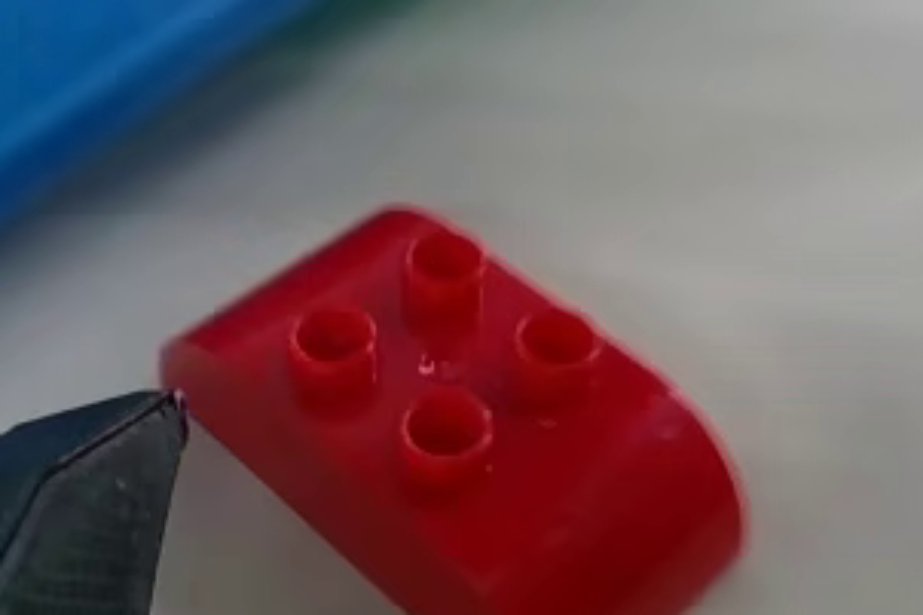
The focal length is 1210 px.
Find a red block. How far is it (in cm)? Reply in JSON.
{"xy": [518, 481], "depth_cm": 11.7}
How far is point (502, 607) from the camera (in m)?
0.111
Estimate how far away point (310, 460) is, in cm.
12.4
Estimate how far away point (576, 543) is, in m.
0.115
